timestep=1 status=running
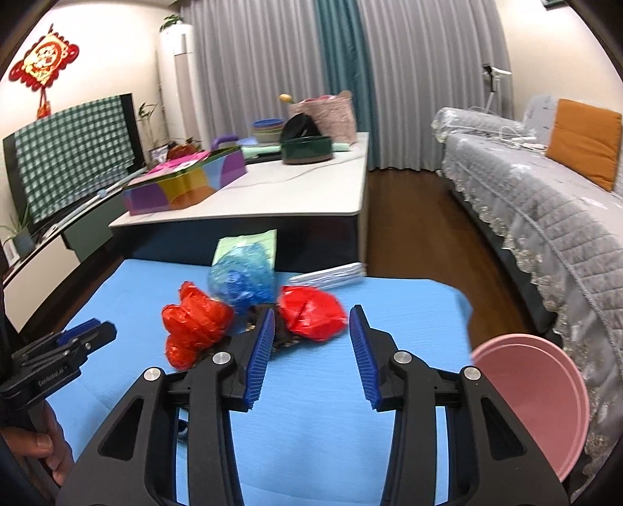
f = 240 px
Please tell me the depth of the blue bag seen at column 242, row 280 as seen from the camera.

That's 25.8 cm.

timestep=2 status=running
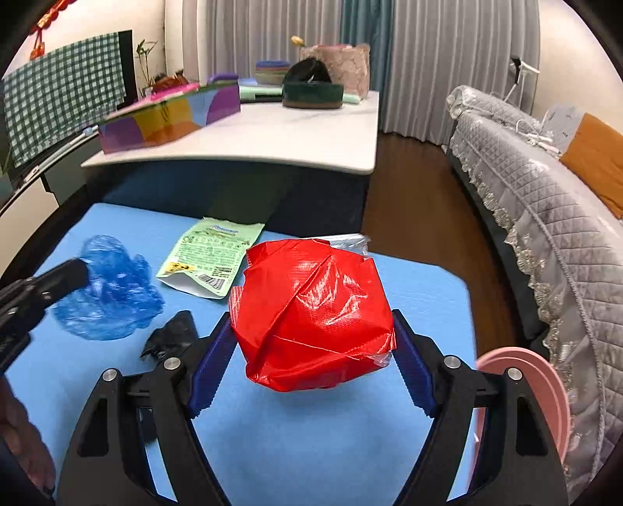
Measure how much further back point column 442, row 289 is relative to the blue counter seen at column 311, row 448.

It's 10.5 cm farther away.

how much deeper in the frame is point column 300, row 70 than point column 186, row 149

That's about 24.1 cm.

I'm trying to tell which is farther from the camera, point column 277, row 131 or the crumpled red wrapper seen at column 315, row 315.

Point column 277, row 131 is the farther one.

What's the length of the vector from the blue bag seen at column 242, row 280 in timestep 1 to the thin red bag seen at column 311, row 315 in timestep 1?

8.6 cm or so.

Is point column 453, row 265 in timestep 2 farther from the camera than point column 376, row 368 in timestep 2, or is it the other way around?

Probably point column 453, row 265 in timestep 2.

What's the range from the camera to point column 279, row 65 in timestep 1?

The camera is 159.7 cm from point column 279, row 65 in timestep 1.

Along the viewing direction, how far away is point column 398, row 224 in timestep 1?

About 112.1 cm.

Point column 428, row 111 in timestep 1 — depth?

Roughly 156.9 cm from the viewpoint.

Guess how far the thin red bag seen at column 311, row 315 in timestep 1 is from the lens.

Close to 25.2 cm.

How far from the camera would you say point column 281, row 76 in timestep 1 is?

Looks like 165.9 cm.

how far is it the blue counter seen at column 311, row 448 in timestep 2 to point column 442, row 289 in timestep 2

~20.6 cm

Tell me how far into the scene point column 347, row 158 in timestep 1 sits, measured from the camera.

Roughly 58.6 cm from the viewpoint.

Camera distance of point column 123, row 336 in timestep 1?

The camera is 27.3 cm from point column 123, row 336 in timestep 1.

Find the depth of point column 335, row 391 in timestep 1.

Roughly 20.3 cm from the viewpoint.

